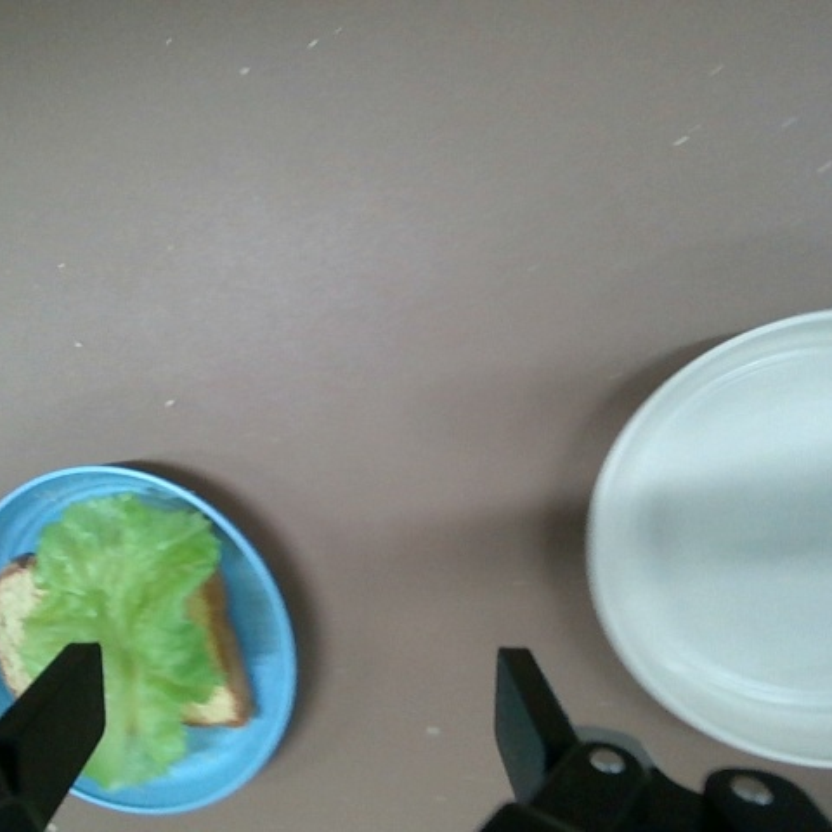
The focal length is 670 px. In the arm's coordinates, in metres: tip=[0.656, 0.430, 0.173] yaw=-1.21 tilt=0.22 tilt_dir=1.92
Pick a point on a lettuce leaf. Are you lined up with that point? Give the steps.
Lettuce leaf: at (122, 564)
Where the gripper would land: (404, 498)
Offset right in the image ~ -0.137 m
Offset up in the image ~ -0.032 m
Image right, in the arm's axes = (cos(yaw), sin(yaw)) = (cos(-1.21), sin(-1.21)) = (0.353, -0.936)
Image up, in the arm's axes = (-sin(yaw), cos(yaw)) = (0.936, 0.353)
Move = offset right * image right + offset up * image up = -0.137 * (0.353, -0.936) + (-0.032) * (0.936, 0.353) = (-0.078, 0.117) m
Goal = tip + move = (0.656, 0.430) + (-0.078, 0.117) = (0.578, 0.547) m
Distance to move = sqrt((-0.078)**2 + 0.117**2) = 0.141 m
Lined up (within 0.02 m)? 0.141 >= 0.02, so no
